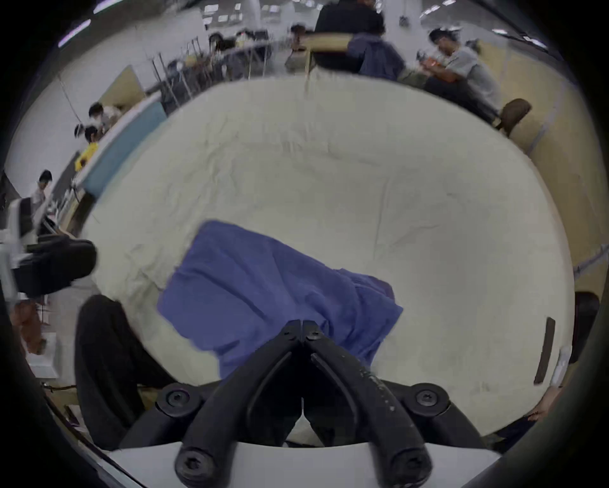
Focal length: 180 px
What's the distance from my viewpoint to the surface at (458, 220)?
22.0 centimetres from the camera.
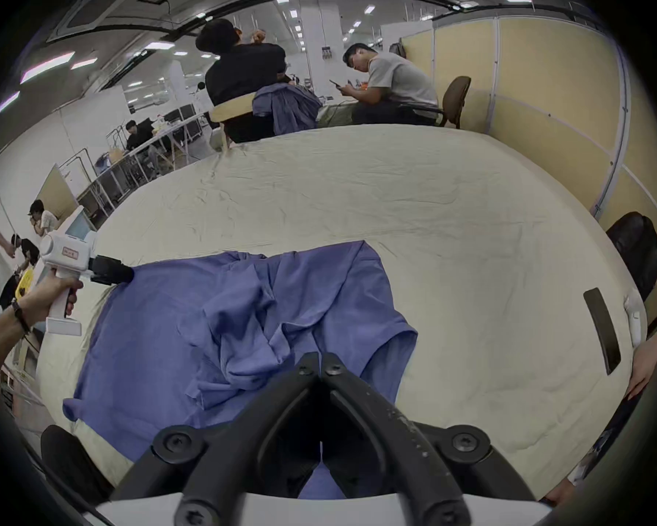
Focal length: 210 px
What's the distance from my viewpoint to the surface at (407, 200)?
35.4 centimetres from the camera.
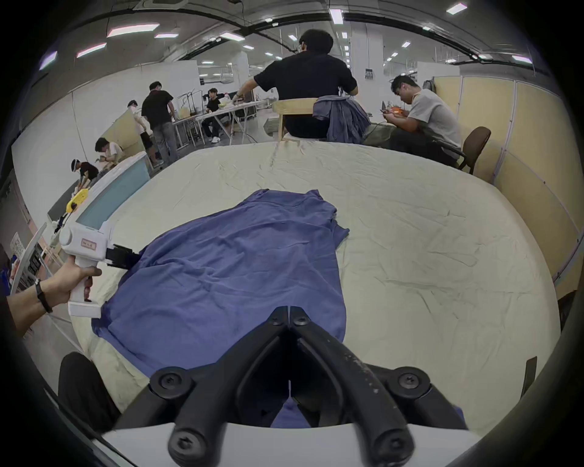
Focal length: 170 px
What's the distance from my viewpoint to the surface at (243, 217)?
37.6 centimetres from the camera.
